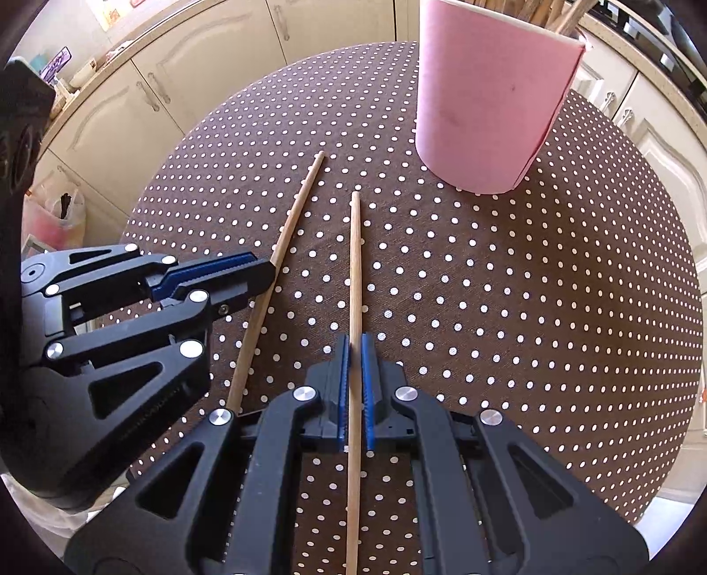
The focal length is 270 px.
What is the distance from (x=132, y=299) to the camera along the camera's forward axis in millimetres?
96

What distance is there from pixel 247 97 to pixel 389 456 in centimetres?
29.7

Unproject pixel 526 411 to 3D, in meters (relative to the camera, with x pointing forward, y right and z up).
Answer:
(0.104, 0.086, -0.070)

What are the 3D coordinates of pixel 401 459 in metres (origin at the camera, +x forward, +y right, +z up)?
(0.105, 0.022, -0.088)

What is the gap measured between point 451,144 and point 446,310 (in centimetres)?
8.4

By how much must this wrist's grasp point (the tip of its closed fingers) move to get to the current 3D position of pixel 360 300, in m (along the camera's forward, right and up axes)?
(0.001, 0.002, 0.023)

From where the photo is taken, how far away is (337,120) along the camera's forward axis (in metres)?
0.178

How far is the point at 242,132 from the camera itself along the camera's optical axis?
0.188 metres

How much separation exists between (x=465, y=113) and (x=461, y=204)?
0.182ft

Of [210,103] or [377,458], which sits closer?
[377,458]

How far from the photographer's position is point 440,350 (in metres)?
0.121

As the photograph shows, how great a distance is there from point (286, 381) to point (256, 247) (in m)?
0.077

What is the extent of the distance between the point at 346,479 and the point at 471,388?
7.5 centimetres

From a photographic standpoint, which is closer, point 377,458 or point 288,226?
point 377,458

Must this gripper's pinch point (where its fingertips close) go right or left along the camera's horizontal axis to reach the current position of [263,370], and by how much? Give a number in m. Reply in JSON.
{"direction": "left", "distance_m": 0.048}

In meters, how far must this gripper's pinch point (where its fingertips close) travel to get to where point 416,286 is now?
0.042

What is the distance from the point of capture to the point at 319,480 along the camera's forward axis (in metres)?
0.105

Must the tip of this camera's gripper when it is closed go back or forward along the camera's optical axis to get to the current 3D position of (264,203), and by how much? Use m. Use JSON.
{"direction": "forward", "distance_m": 0.031}

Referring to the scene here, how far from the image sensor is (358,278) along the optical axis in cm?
13.4

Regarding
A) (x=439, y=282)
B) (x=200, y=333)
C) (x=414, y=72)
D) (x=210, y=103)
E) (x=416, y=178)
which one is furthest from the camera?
(x=210, y=103)

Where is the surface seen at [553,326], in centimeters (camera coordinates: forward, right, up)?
(11.5, 10.6, -2.9)

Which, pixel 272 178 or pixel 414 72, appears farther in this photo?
pixel 414 72

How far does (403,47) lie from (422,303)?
26.5 cm

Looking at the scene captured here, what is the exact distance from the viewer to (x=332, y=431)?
6.5 centimetres

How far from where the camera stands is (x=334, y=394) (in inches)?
3.08

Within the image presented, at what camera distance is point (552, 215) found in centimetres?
13.5

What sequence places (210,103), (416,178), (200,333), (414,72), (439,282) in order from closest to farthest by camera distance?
(200,333) → (439,282) → (416,178) → (414,72) → (210,103)
